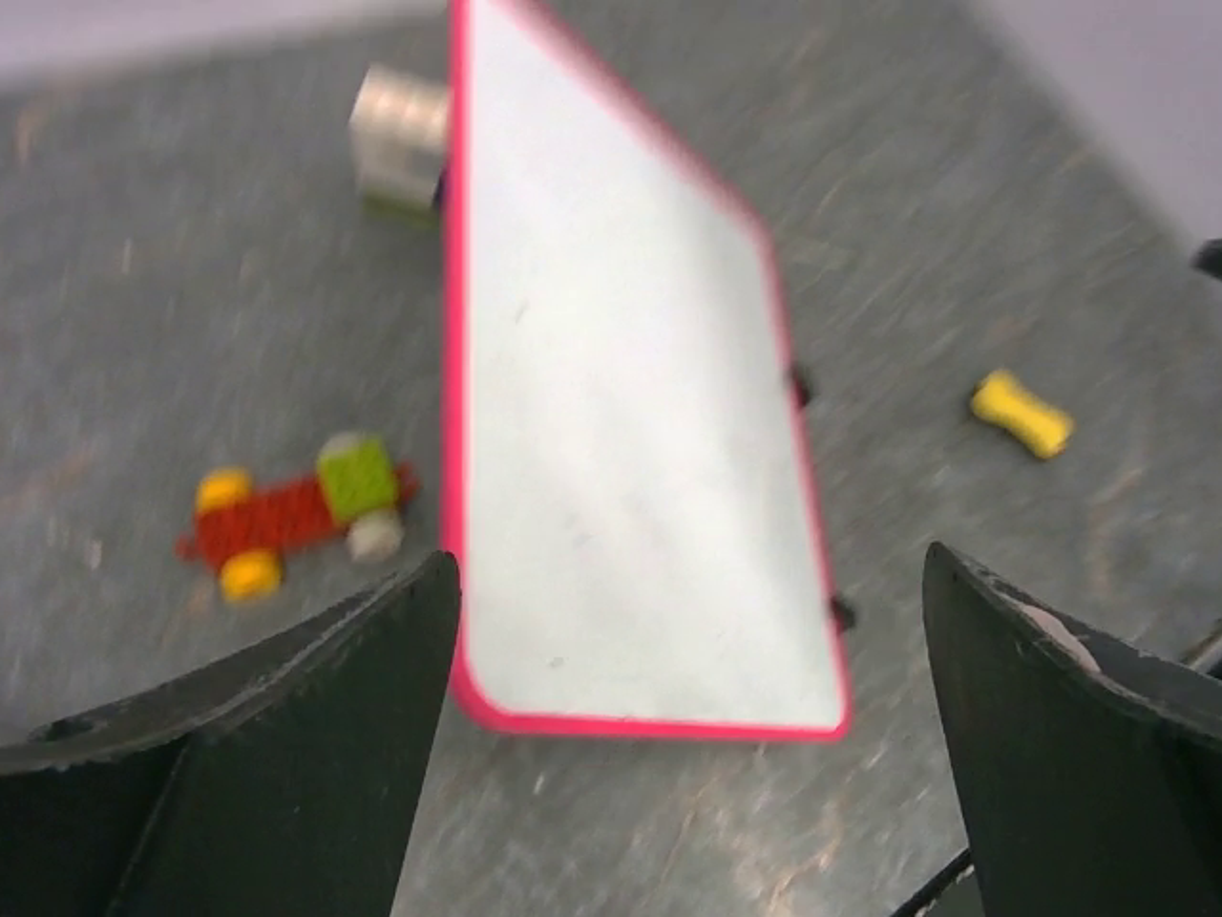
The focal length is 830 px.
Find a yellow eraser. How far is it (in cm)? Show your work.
Pixel: (1007, 405)
Edge pixels: (981, 386), (1065, 442)
Span in pixels = sqrt((1065 - 981)**2 + (442 - 386)**2) = 101 px
Physical span ~ 7.3 cm
Distance = focal length * physical span / span in pixels = 830 * 7.3 / 101 = 60.0 cm
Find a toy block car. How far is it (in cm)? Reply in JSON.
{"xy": [342, 501], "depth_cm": 41.6}
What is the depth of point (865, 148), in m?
0.700
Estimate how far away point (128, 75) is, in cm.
53.9
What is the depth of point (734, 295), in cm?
50.3
